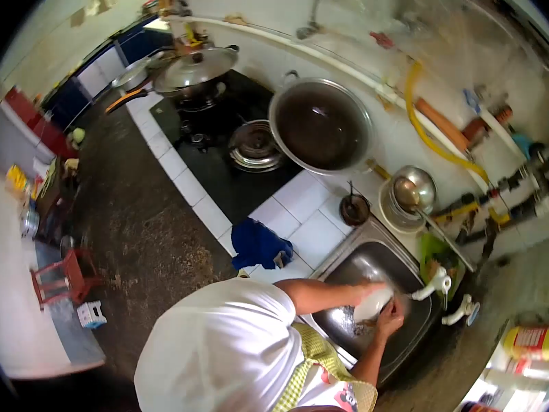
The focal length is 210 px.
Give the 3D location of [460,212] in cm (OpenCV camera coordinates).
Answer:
(55.3, 1.2, 44.7)

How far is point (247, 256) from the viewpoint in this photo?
0.638 meters

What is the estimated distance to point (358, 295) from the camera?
0.475 m

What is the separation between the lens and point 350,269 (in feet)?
2.369

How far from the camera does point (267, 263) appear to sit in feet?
2.032

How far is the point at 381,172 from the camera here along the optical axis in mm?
678

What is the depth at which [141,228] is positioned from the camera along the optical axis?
143.4 cm

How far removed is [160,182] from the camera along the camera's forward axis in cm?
167.8

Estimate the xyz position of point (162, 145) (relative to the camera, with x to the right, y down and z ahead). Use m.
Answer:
(-0.481, -0.261, 0.784)

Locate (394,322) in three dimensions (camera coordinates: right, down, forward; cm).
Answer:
(30.4, 29.8, 41.6)

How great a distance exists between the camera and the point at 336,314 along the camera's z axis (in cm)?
69.5

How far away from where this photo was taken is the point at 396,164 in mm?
621
